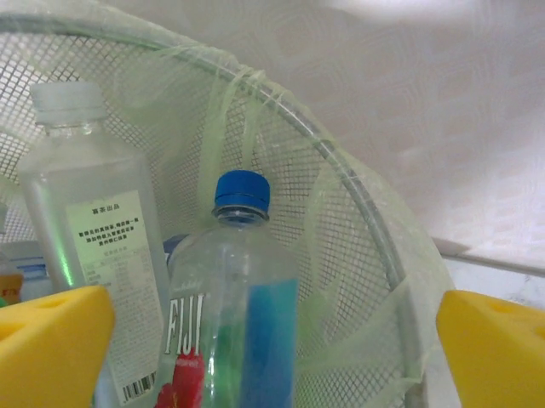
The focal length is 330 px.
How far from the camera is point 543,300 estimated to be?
0.507 m

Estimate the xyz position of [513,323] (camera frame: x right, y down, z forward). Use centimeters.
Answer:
(5.3, 2.6, 7.2)

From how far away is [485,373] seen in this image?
76 mm

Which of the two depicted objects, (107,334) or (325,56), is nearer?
(107,334)

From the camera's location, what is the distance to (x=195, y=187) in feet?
0.748

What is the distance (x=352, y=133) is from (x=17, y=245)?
0.280 m

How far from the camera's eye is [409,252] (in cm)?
12.6

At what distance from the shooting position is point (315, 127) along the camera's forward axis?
157 millimetres

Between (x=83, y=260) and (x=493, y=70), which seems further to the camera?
(x=493, y=70)

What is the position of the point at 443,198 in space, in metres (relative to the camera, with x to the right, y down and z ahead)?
(0.198, -0.005, 0.382)

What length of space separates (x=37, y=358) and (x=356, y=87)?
252mm

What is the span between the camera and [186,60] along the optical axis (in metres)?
0.165

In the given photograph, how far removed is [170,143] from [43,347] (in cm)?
14.8

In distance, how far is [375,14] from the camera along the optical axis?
20.8cm

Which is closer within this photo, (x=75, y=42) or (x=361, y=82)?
(x=75, y=42)

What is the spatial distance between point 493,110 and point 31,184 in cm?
31.5

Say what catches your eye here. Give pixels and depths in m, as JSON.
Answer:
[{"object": "pale label", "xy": [94, 246], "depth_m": 0.152}]

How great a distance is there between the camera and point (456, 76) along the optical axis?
9.51 inches
